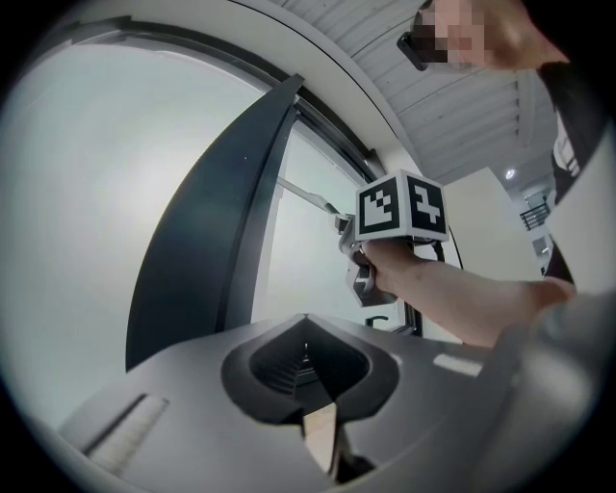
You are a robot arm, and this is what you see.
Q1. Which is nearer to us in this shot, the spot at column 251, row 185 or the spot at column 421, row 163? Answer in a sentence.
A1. The closer one is the spot at column 251, row 185.

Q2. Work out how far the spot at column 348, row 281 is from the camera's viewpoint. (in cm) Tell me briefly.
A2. 20.0 centimeters or so.

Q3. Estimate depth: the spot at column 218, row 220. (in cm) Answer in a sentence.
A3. The spot at column 218, row 220 sits about 12.8 centimeters away.

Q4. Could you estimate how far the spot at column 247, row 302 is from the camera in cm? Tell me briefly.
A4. Close to 14.8 centimeters.

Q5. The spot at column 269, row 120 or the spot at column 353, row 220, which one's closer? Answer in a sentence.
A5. That would be the spot at column 353, row 220.

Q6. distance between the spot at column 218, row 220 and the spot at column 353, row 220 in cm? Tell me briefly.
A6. Just about 14.4 centimeters.

